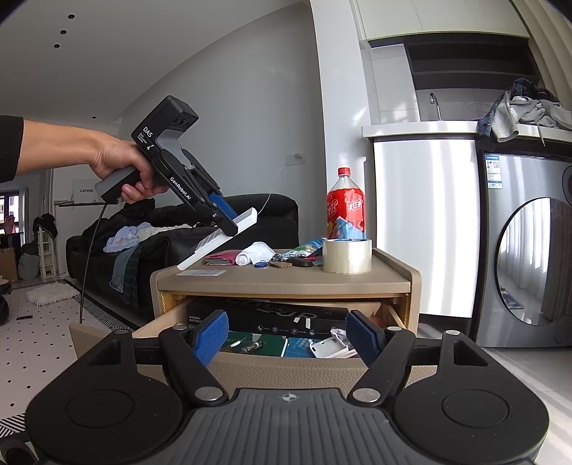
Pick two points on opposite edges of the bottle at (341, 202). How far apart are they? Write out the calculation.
Physical span ≈ 8.6 cm
Edge pixels: (327, 203), (364, 202)
Span in the image = √((364 - 327)² + (203 - 202)²) = 37 px
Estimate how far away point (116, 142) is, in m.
0.283
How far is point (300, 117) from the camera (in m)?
1.859
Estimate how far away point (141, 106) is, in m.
3.024
